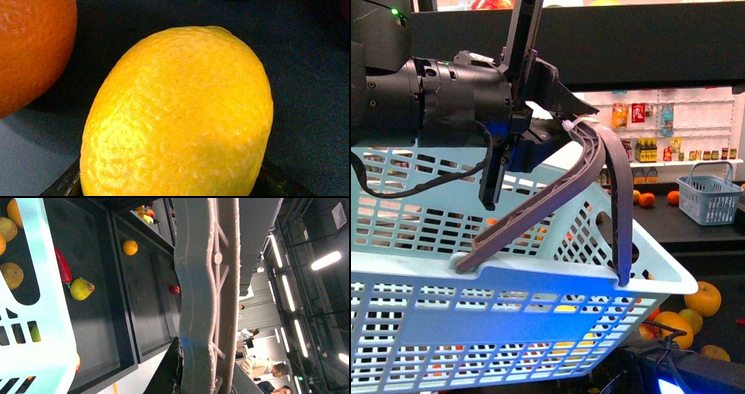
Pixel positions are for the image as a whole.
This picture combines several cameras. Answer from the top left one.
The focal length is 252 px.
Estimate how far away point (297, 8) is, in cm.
13.2
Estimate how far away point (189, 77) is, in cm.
6.8
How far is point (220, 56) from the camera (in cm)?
7.1
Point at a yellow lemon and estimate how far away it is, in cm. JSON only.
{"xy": [179, 143], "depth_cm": 6.4}
